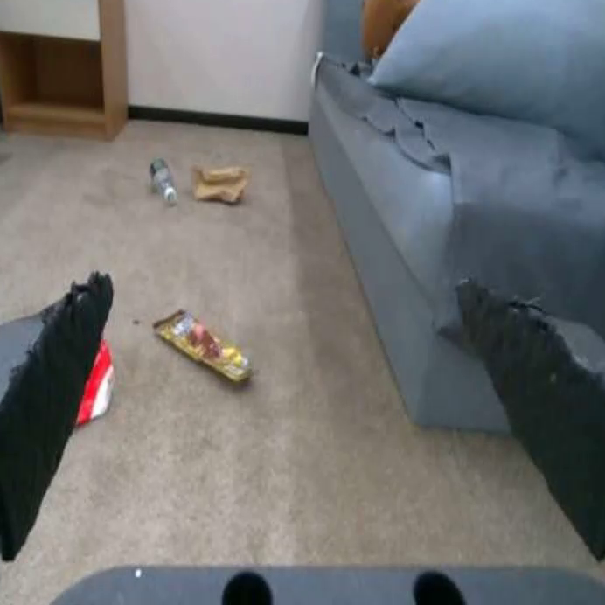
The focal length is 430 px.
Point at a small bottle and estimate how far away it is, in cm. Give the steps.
Location: (160, 173)
Edges: (155, 160), (168, 205)
Span in pixels = √((168 - 155)² + (205 - 160)²) = 47 px
Physical span ≈ 13.8 cm
Depth = focal length · physical span / span in pixels = 430 · 13.8 / 47 = 126.3 cm
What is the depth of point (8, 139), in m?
1.552
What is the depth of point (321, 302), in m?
0.923
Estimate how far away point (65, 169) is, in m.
1.373
